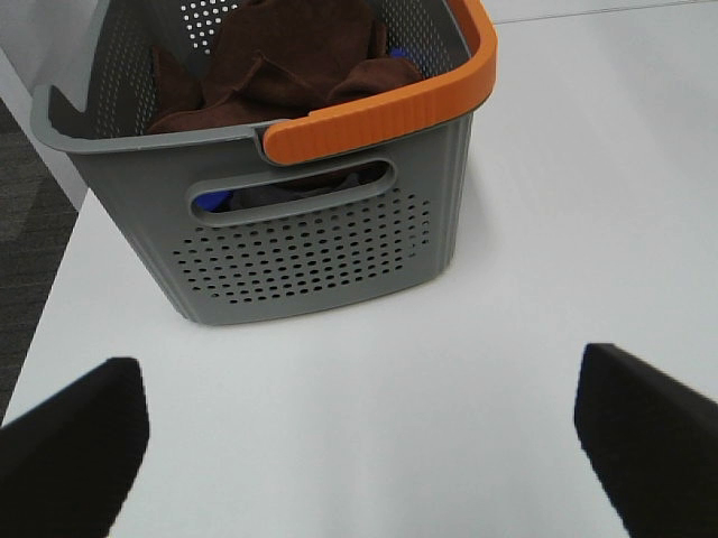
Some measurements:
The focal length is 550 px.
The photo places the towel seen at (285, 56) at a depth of 56.1 centimetres.
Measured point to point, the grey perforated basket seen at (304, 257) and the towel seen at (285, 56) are 27.7 centimetres apart.
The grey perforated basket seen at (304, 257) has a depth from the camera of 37.2 centimetres.
